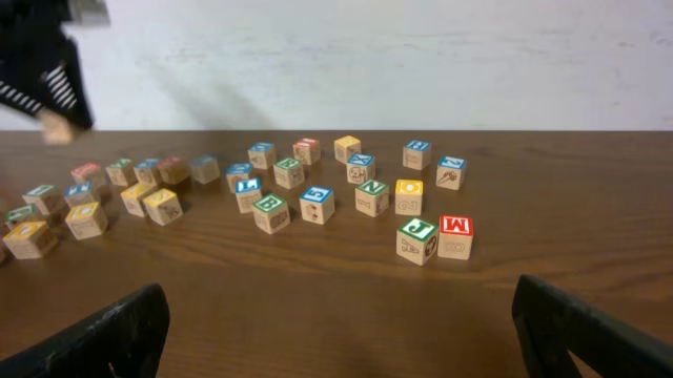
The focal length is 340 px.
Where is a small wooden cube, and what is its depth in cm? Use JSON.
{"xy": [416, 232], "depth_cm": 32.4}
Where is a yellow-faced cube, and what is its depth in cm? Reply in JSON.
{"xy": [410, 187], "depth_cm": 39.2}
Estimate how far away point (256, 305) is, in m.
0.305
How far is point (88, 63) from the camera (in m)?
0.659
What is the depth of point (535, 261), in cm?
32.2
